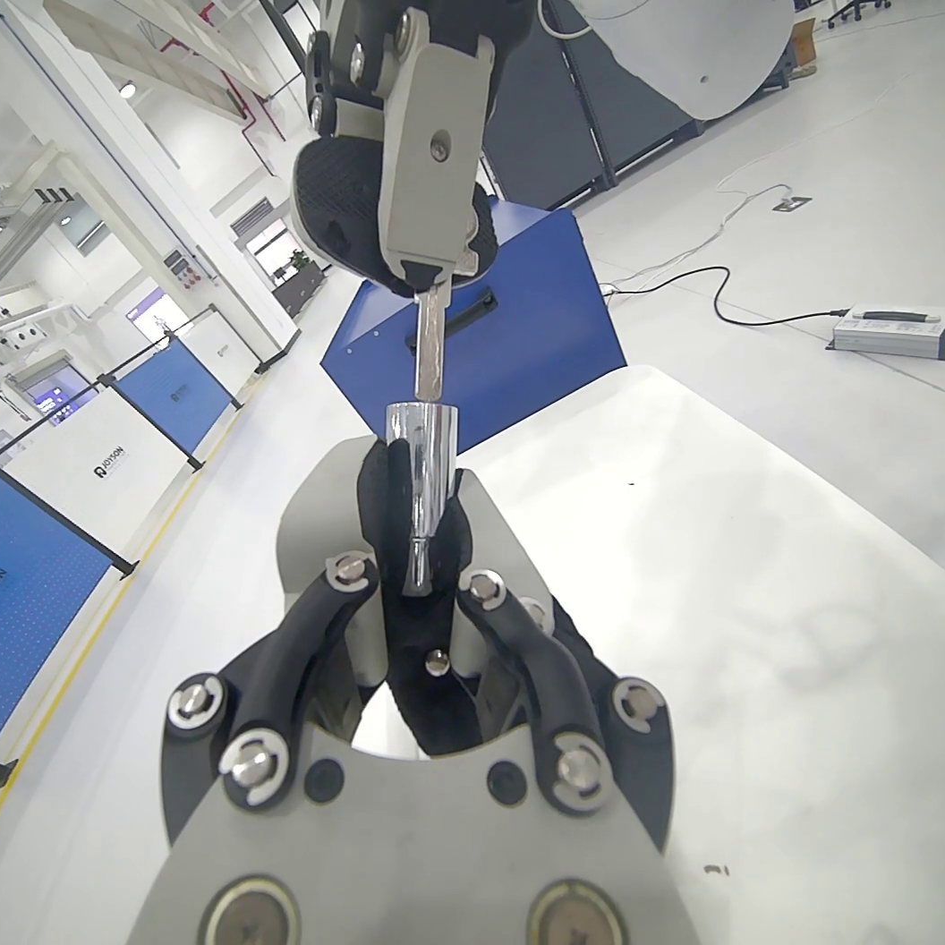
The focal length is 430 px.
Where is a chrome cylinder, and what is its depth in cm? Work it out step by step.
Location: (422, 424)
Edges: (421, 402), (421, 595)
Size in pixels = 595 − 402 = 193 px
True size ≈ 4.8 cm
Distance = focal length × true size ÷ size in pixels = 430 × 4.8 ÷ 193 = 10.7 cm
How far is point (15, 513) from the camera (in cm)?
260.0
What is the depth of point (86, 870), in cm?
123.2
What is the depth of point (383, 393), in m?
0.682
